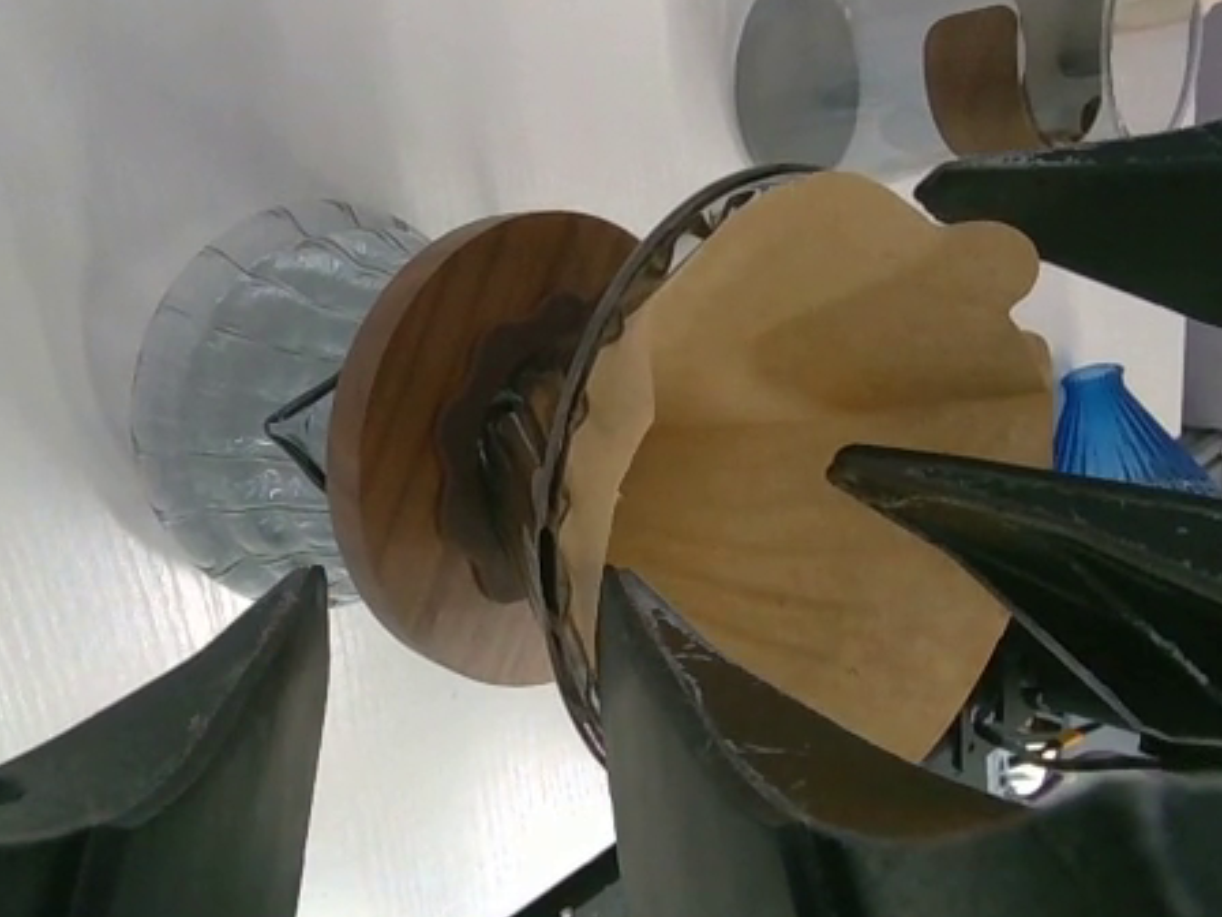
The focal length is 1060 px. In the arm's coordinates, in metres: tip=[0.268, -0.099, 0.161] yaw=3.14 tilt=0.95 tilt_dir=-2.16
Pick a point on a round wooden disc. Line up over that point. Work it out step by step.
Round wooden disc: at (492, 271)
Spot straight below the gripper: (99, 454)
Offset right in the image ≈ 0.031 m
Offset up in the image ≈ 0.042 m
Image right, in the arm's axes = (cos(yaw), sin(yaw)) = (cos(3.14), sin(3.14)) = (-1.000, 0.002)
Image up, in the arm's axes = (-sin(yaw), cos(yaw)) = (-0.002, -1.000)
Move = offset right * image right + offset up * image up = 0.031 * (-1.000, 0.002) + 0.042 * (-0.002, -1.000) = (-0.031, -0.042) m
New position = tip + move = (0.268, -0.099) + (-0.031, -0.042) = (0.237, -0.141) m
Distance to move = sqrt((-0.031)^2 + (-0.042)^2) = 0.052 m
Lined up before the move (within 0.02 m)? 0.052 >= 0.02, so no
